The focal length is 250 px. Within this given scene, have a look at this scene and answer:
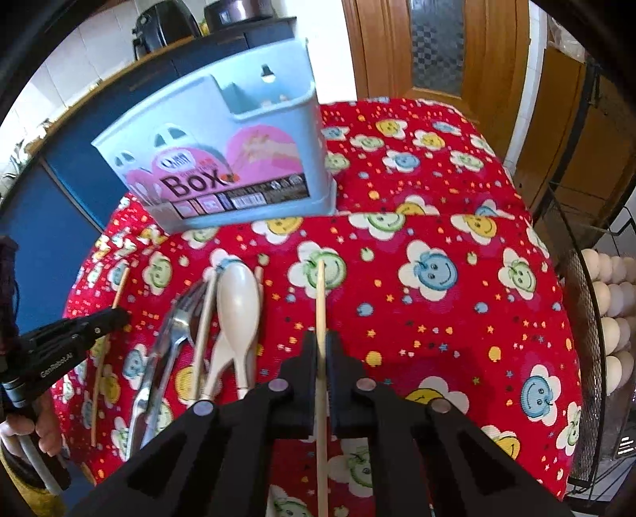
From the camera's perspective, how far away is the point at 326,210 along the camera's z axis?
0.193m

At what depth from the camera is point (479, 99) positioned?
75.0 cm

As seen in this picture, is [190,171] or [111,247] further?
[111,247]

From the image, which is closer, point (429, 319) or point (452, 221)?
point (429, 319)

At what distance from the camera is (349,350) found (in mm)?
135

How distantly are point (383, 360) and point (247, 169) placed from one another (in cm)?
14.9

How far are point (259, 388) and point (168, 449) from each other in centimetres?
3.9

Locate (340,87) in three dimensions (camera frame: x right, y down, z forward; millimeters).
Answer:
(116, -1031, 1034)

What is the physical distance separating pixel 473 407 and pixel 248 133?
0.673 ft

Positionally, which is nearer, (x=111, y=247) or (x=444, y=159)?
(x=444, y=159)

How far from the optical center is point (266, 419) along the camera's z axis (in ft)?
0.205

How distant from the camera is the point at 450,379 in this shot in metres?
0.111

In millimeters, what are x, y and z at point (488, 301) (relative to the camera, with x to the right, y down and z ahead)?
(108, 16, 127)

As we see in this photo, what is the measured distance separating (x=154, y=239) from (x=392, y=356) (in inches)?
10.52

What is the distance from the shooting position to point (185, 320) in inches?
5.93

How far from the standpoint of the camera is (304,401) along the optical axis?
7.3cm

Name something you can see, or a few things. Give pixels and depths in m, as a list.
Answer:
- white spoon (237,294): 0.148 m
- metal fork (179,318): 0.152 m

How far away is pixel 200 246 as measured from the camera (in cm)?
18.7
